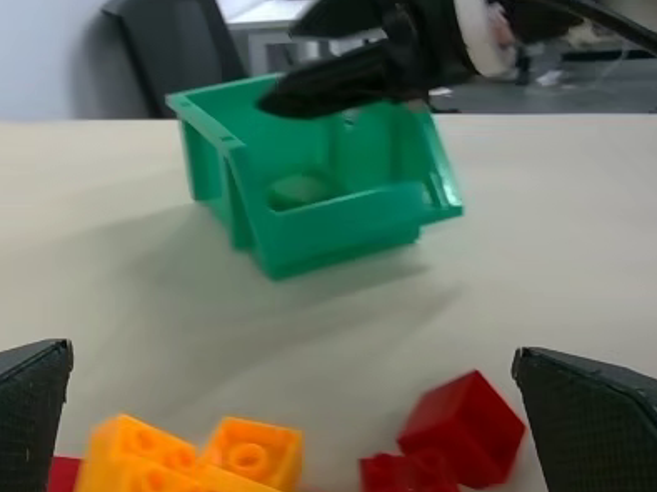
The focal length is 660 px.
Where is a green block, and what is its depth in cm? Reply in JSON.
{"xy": [290, 215], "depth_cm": 35.9}
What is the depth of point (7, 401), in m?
0.08
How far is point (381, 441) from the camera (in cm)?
25.7
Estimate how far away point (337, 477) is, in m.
0.24
